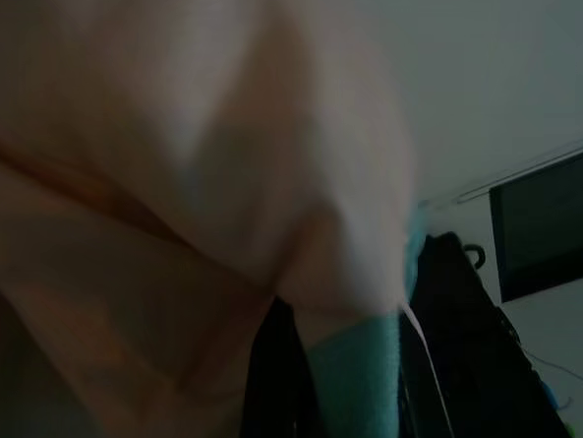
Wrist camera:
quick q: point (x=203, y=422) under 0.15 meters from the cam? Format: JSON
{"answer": true}

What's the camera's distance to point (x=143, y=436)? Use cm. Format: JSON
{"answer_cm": 9.6}

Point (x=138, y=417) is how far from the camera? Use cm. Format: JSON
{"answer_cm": 9.7}

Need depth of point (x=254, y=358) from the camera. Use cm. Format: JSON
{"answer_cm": 6.6}

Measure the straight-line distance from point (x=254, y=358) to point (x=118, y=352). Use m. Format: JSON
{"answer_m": 0.047}

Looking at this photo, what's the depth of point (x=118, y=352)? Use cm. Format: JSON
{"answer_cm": 9.7}

